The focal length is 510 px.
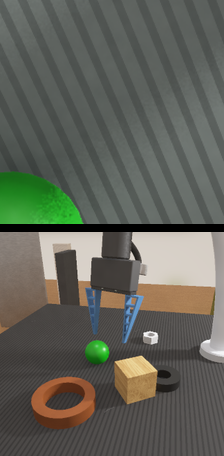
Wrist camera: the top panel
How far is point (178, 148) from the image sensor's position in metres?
0.21

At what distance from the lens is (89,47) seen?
0.639 ft

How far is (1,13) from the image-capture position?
19.1 cm

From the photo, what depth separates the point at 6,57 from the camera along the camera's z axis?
0.20 meters

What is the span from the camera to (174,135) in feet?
0.68
